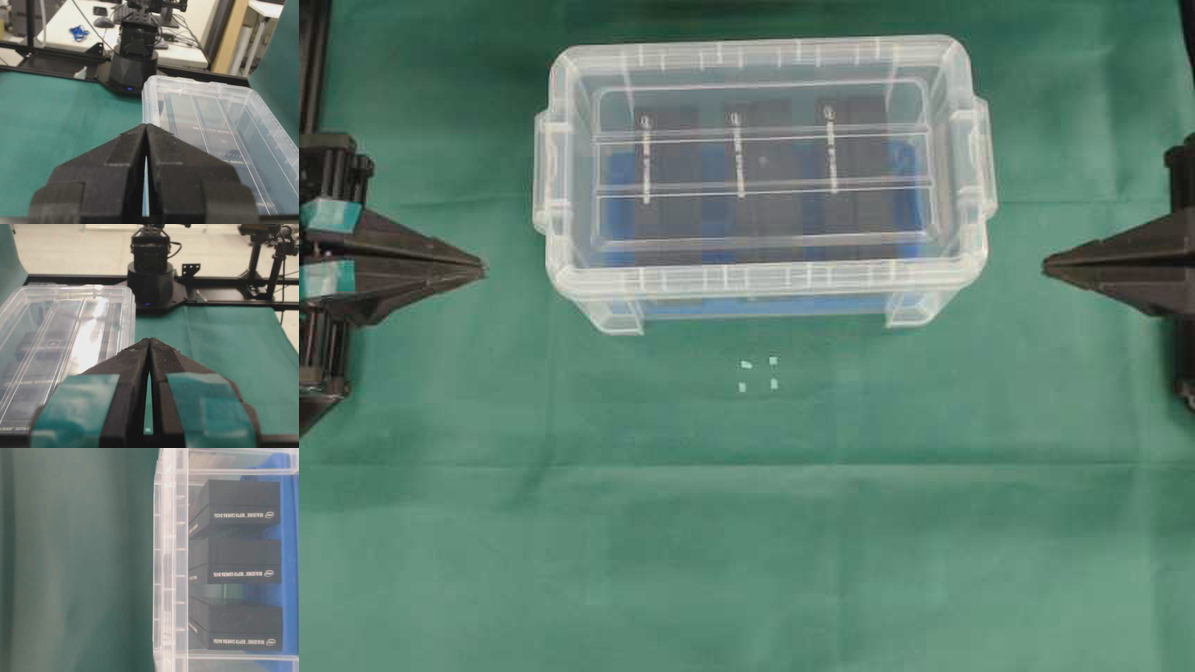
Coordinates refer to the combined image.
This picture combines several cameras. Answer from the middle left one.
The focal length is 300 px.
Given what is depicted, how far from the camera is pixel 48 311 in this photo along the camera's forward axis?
495mm

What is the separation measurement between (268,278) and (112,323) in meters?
0.565

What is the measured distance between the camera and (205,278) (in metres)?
0.945

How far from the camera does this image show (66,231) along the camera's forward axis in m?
4.027

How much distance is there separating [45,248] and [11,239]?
2.787 meters

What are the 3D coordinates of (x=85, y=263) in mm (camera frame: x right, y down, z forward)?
(-593, -711, 3008)

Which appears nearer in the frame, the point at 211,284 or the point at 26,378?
the point at 26,378

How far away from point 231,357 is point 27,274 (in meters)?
0.649

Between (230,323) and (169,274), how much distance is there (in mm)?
201

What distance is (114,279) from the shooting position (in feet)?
3.114

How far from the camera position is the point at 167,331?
712 millimetres

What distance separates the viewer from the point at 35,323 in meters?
0.504

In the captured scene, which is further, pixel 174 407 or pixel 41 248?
pixel 41 248

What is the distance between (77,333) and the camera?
468 mm

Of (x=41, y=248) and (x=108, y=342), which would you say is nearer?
(x=108, y=342)

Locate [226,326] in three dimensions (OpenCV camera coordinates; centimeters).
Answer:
(20.5, -1.9, 73.7)

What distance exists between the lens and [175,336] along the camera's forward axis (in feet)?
2.269
